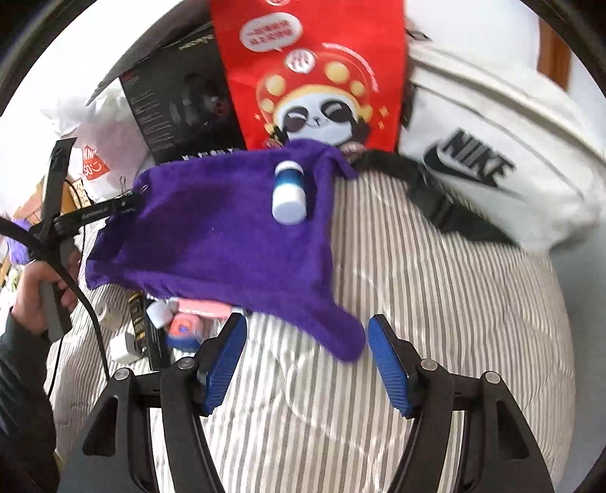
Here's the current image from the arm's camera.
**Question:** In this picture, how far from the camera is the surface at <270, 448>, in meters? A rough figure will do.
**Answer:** The surface at <270, 448> sits about 0.14 m away.

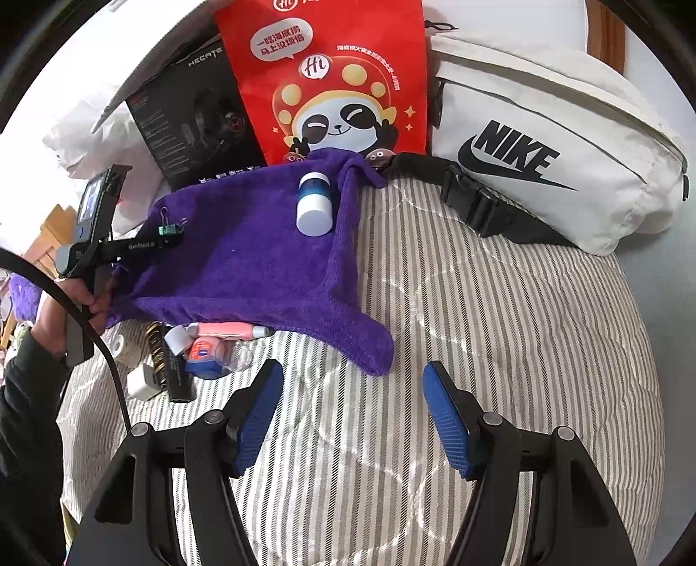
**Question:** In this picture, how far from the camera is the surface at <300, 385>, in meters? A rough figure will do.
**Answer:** The surface at <300, 385> sits about 0.19 m away.

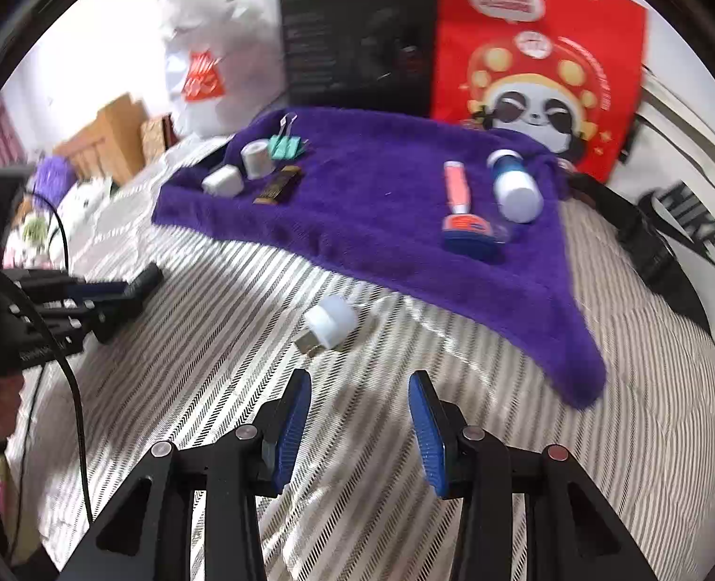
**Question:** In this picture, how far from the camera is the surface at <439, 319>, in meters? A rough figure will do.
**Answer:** The surface at <439, 319> sits about 0.16 m away.

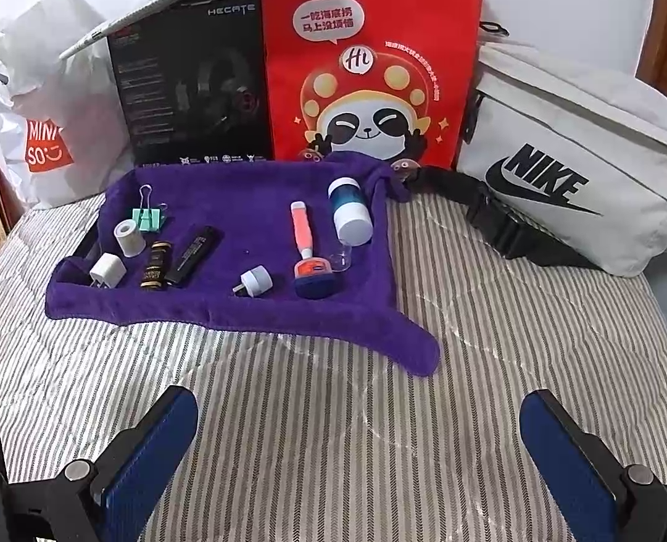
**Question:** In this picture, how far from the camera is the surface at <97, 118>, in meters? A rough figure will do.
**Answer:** The surface at <97, 118> sits about 0.40 m away.

